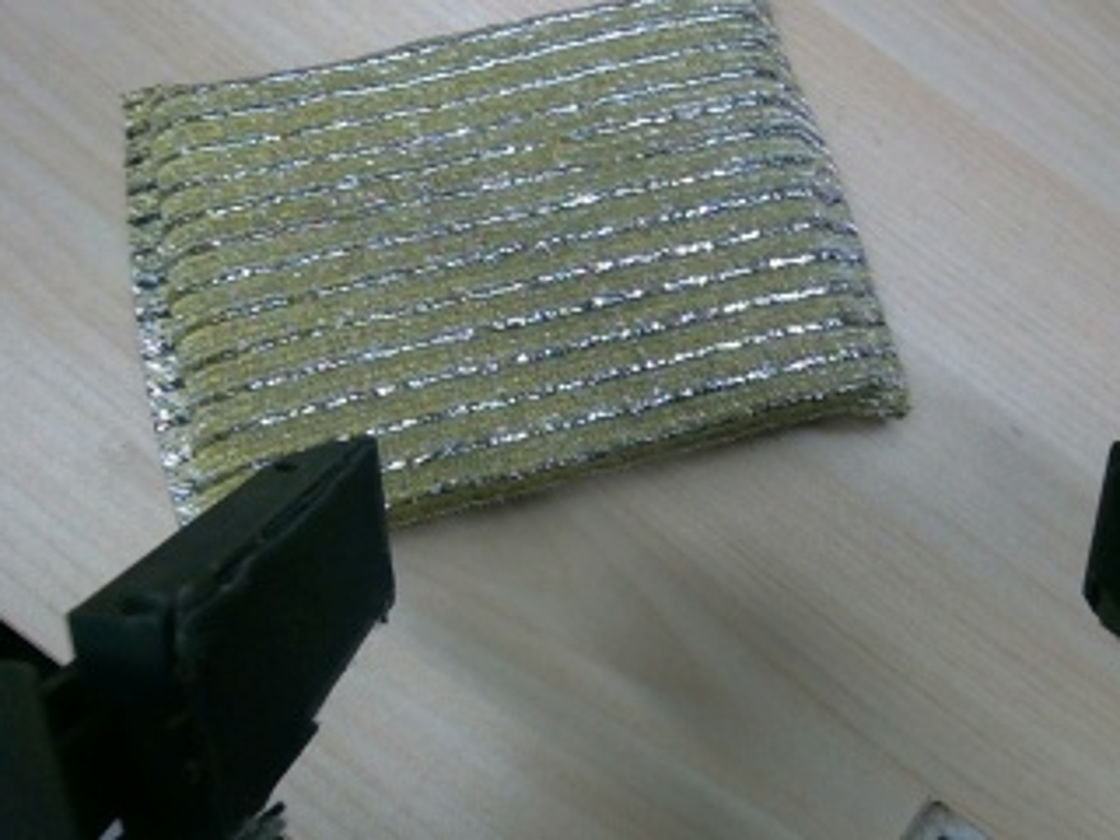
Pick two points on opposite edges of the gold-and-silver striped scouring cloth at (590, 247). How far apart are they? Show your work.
True span: about 13.7 cm
Edges: (142, 330), (841, 201)
Apparent span = sqrt((841 - 142)^2 + (330 - 201)^2) = 711 px
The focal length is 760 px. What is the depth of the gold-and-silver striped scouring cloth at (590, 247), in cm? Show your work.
Distance = focal length * true span / apparent span = 760 * 13.7 / 711 = 14.6 cm
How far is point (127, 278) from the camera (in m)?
0.14
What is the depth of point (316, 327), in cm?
14.1
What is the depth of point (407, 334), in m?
0.14
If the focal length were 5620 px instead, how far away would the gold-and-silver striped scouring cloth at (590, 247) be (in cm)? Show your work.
Distance = focal length * true span / apparent span = 5620 * 13.7 / 711 = 108.3 cm
